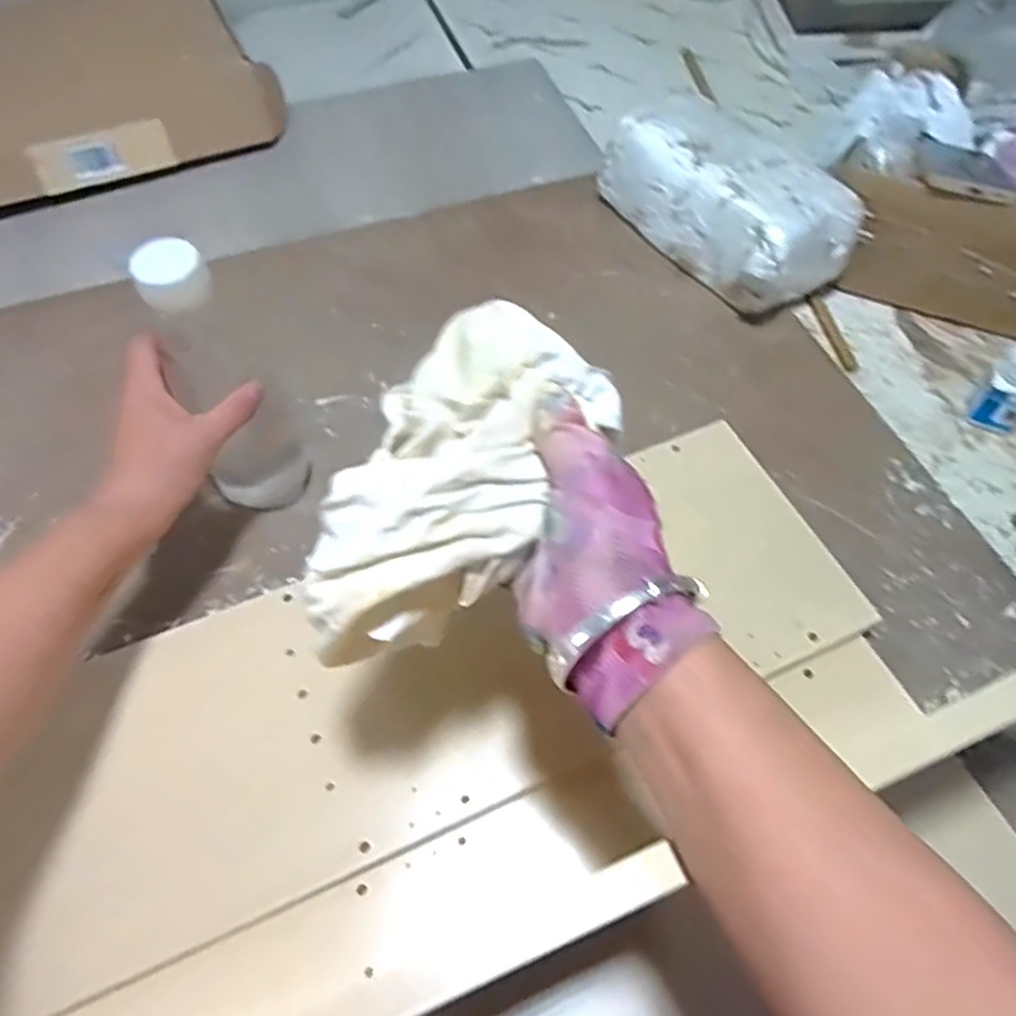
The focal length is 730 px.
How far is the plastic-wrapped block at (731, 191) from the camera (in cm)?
71.8
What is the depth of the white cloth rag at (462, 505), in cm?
31.0
